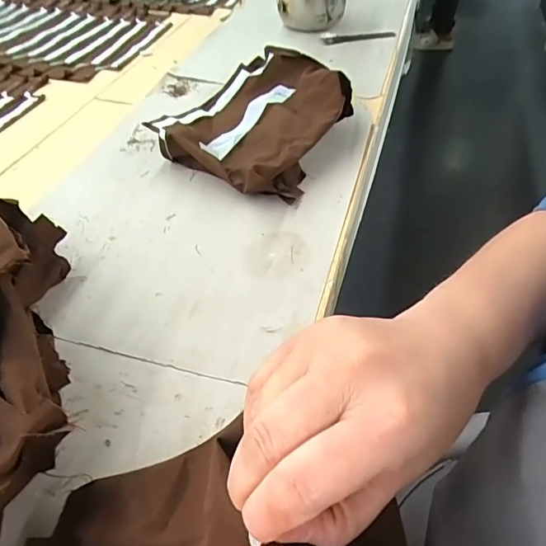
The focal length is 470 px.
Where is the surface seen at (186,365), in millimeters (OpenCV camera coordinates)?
(-74, 79, 397)

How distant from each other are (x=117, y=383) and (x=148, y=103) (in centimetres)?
48.8

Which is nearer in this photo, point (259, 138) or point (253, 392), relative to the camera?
point (253, 392)

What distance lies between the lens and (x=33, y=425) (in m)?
0.26

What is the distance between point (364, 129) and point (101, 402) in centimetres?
49.1

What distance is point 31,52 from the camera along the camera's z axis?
83.6 cm

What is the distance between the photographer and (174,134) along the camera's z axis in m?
0.57

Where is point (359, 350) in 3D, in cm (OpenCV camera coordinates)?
(3.2, 2.9, 17.3)

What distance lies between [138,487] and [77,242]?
29.1cm

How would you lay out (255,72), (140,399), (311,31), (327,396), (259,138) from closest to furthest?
(327,396) → (140,399) → (259,138) → (255,72) → (311,31)

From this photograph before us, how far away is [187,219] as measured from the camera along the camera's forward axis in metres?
0.53

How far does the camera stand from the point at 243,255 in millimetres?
487

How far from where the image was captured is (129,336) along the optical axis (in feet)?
1.37

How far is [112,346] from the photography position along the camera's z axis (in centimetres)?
41.2

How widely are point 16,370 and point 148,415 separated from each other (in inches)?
4.35

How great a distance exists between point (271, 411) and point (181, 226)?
0.38 m

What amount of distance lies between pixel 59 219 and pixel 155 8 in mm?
639

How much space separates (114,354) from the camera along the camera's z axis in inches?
16.04

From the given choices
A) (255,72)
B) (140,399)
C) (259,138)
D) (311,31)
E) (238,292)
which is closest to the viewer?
(140,399)

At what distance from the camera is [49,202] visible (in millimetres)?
551

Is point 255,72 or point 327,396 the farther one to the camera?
point 255,72

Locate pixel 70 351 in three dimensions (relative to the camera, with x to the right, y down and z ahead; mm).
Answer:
(-179, 70, 411)

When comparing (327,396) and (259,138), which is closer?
(327,396)
